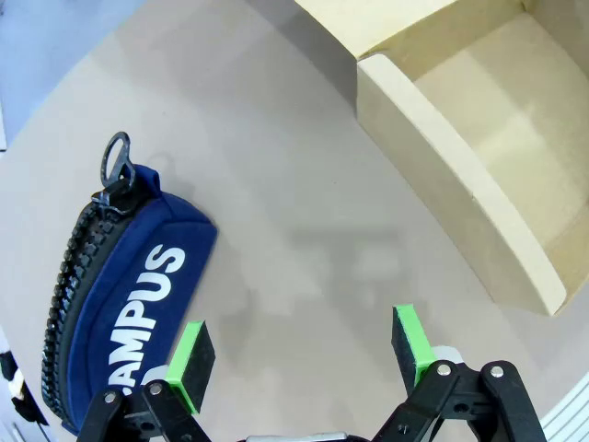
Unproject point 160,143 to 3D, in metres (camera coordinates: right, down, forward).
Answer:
(-0.122, -0.075, 0.279)

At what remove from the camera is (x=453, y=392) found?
91 millimetres

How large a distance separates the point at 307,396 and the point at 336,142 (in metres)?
0.200

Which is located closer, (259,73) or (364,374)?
(364,374)

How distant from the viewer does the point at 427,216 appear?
0.239 m

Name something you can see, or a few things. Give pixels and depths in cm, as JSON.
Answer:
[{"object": "navy pouch", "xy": [137, 305], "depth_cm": 20.9}, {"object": "bare table", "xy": [303, 211], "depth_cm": 25.3}, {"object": "open box", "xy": [443, 183], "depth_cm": 18.2}]

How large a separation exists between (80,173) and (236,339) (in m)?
0.230

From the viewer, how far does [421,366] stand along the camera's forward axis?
4.02 inches

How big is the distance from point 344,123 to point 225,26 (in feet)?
0.527

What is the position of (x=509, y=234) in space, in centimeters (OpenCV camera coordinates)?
(11.1, 0.4, 14.9)

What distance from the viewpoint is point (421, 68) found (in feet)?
0.764

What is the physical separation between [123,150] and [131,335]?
0.131 meters

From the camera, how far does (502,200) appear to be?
0.150 m

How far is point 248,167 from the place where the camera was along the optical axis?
26.3 centimetres

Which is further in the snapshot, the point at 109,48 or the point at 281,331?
the point at 109,48

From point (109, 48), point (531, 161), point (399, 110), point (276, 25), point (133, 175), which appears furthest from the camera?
point (109, 48)

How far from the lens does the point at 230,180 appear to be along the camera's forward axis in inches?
10.40

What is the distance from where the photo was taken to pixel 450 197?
0.610 feet
